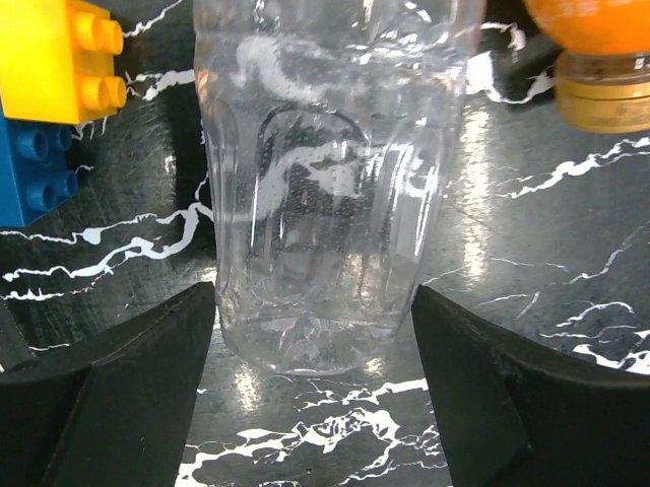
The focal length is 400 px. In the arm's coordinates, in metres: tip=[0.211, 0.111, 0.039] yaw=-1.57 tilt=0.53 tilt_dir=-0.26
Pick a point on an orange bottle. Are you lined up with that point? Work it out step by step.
Orange bottle: pixel (603, 66)
Where the gripper would land: (311, 291)
Error right in the picture ≈ 0.088 m
Error up in the picture ≈ 0.079 m
Picture right, in the arm's axes = (cos(yaw), sin(yaw)) = (cos(-1.57), sin(-1.57)) = (0.001, -1.000)
Picture up, in the arm's axes = (-sin(yaw), cos(yaw)) = (1.000, 0.001)
Move = error right * picture right + error up * picture up = 0.088 * (0.001, -1.000) + 0.079 * (1.000, 0.001) = (0.079, -0.088) m
Goal = tip + move = (0.211, 0.111) + (0.079, -0.088) = (0.290, 0.023) m
Distance to move = sqrt(0.079^2 + (-0.088)^2) = 0.118 m
Lined up (within 0.02 m)? 0.118 >= 0.02, so no
